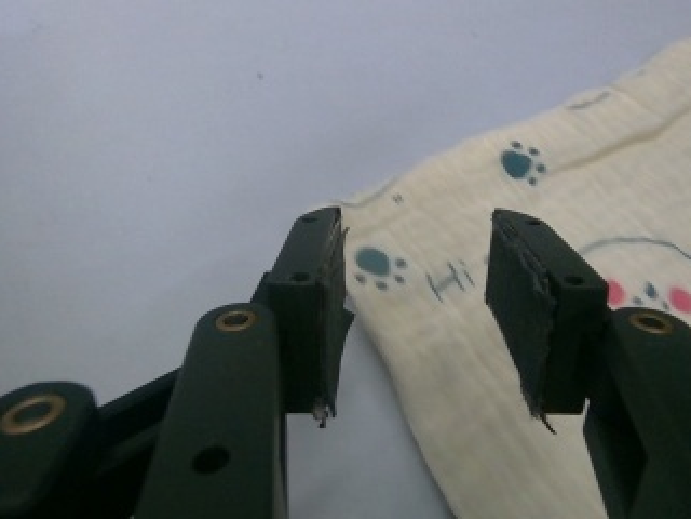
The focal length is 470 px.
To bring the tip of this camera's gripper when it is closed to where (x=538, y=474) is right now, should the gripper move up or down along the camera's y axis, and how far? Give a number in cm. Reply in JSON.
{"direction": "down", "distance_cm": 5.3}

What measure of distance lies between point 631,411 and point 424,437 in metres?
0.070

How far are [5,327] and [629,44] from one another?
25.2 centimetres

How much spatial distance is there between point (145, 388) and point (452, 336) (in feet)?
0.285

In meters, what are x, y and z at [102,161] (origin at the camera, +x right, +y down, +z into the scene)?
(-0.085, -0.035, 0.172)

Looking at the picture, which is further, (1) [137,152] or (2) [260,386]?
(1) [137,152]

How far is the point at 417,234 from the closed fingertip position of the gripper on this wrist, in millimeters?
42

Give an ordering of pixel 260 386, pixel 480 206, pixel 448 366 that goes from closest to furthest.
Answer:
pixel 260 386
pixel 448 366
pixel 480 206

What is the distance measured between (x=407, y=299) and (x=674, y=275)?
0.086 metres

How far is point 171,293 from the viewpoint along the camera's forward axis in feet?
0.477

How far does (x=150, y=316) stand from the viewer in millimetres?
142

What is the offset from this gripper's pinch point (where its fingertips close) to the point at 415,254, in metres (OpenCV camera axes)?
(0.003, -0.004, 0.038)

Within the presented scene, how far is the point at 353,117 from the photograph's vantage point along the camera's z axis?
177 mm

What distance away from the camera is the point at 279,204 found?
0.523 feet

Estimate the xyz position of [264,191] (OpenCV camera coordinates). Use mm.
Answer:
(-27, -23, 162)

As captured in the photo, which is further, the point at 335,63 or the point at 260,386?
the point at 335,63

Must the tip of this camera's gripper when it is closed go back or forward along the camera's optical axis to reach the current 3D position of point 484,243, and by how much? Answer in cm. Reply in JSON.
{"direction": "forward", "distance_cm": 3.9}

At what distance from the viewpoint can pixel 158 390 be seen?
7.2 centimetres

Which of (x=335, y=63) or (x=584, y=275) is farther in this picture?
(x=335, y=63)

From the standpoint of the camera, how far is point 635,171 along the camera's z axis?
15.9cm

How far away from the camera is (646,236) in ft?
0.480

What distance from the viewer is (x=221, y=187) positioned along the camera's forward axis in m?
0.164

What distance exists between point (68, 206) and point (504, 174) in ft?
0.486

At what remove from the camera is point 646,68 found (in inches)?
7.24

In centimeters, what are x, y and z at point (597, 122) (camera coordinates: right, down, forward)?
(9.6, -5.3, 17.1)

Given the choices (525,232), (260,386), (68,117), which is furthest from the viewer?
(68,117)

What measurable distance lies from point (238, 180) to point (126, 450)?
114 millimetres
